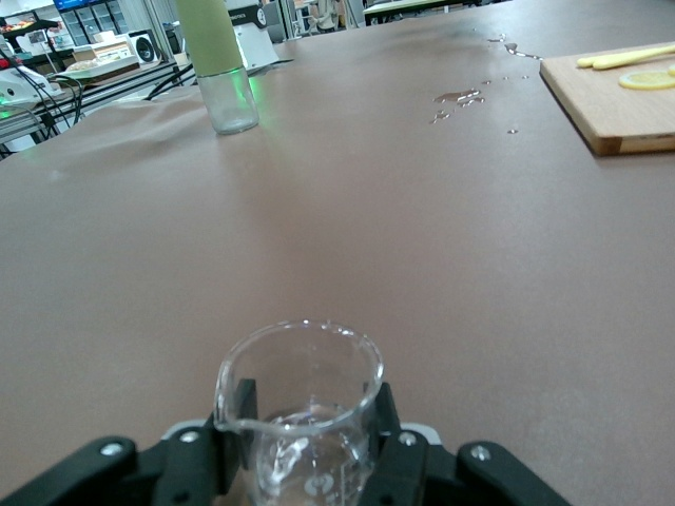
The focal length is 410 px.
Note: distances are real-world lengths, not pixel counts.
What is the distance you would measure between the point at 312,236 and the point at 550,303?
168 mm

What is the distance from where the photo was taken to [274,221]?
34.1 centimetres

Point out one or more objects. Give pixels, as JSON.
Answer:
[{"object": "upright beaker", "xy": [301, 369]}]

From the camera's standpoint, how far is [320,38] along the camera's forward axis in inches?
58.60

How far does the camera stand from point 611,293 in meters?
0.208

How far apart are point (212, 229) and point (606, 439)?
0.991 feet

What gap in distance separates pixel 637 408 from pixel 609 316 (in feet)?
0.169

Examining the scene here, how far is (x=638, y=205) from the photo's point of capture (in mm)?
269

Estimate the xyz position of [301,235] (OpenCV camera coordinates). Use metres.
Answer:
(-0.030, -0.015, 0.314)

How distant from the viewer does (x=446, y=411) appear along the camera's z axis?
0.170m

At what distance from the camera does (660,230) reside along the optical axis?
24.4cm

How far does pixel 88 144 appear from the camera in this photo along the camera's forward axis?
706mm

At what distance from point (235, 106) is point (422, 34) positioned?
0.776 m

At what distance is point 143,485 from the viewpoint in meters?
0.104

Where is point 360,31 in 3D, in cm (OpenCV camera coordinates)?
(7.3, -81.0, 146.9)

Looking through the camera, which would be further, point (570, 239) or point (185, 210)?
point (185, 210)

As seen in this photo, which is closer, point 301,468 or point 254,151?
point 301,468

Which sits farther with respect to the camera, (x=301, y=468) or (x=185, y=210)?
(x=185, y=210)
